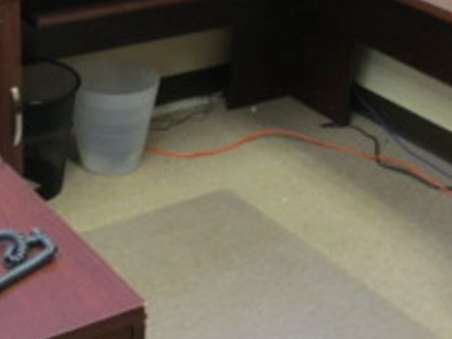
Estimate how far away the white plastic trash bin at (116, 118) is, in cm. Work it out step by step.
Opposite edges: (116, 60), (116, 176)
Real size ≈ 36.4 cm
Size in the image = 176 - 60 = 116 px
Focal length ≈ 980 px
Distance = focal length × real size / size in the image = 980 × 36.4 / 116 = 307.5 cm
